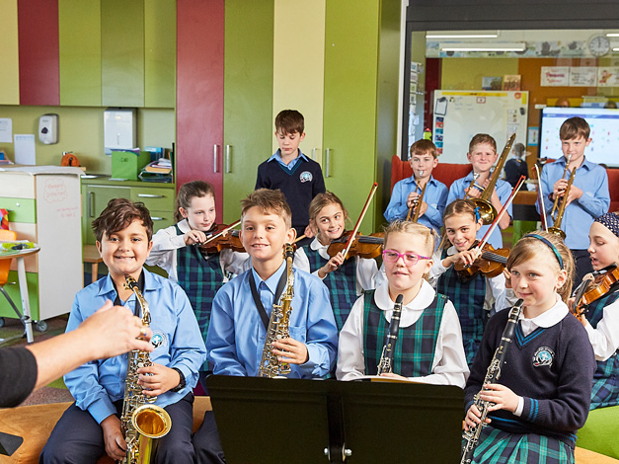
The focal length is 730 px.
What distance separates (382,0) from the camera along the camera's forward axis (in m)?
4.97

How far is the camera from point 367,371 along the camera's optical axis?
237cm

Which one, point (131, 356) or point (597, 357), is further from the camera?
point (597, 357)

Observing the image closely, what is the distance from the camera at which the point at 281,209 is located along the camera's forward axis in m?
2.66

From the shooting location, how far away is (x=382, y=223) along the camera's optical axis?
214 inches

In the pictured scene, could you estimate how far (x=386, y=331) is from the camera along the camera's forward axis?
233 centimetres

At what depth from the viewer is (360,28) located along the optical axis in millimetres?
5037

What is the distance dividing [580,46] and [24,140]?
5145mm

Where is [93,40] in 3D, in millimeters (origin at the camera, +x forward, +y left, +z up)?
(6256, 1853, 1638)

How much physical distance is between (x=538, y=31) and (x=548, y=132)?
2.43 ft

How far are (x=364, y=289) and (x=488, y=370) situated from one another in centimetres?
132

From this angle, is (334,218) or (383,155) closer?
(334,218)

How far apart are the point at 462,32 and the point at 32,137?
4.24 m

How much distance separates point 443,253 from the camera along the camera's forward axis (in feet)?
11.8

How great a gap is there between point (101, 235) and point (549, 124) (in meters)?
3.97

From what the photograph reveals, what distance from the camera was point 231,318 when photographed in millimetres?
2522

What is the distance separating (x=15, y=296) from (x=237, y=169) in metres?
1.79

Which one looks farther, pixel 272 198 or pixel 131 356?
pixel 272 198

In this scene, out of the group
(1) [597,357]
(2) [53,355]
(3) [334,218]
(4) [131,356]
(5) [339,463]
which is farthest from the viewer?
(3) [334,218]

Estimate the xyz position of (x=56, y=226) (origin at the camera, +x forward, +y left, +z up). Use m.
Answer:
(4.88, 1.69, 0.04)

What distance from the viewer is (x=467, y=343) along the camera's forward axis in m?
3.07

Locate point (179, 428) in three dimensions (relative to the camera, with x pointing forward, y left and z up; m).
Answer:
(2.19, 0.39, -0.59)

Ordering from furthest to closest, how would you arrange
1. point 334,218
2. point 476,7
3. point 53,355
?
1. point 476,7
2. point 334,218
3. point 53,355
